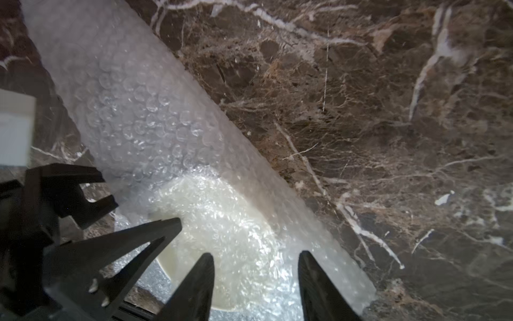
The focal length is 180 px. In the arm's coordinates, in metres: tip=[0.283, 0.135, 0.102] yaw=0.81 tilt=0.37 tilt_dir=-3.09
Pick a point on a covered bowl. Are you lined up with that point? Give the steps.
Covered bowl: pixel (222, 222)
Going straight down, the gripper lands at: (270, 224)
Error right in the picture ≈ -0.038 m
Error up in the picture ≈ -0.005 m
Picture right, in the arm's axes = (cos(yaw), sin(yaw)) = (cos(0.81), sin(0.81)) = (0.689, 0.724)
Picture up, in the arm's axes = (-sin(yaw), cos(yaw)) = (-0.724, 0.689)
Move = error right × picture right + error up × picture up = -0.038 × (0.689, 0.724) + (-0.005) × (-0.724, 0.689) = (-0.023, -0.031) m
Goal = tip + move = (0.283, 0.135) + (-0.023, -0.031) = (0.260, 0.104) m
Length of the move = √((-0.023)² + (-0.031)²) = 0.039 m
Lined up (within 0.02 m)? 0.039 ≥ 0.02, so no
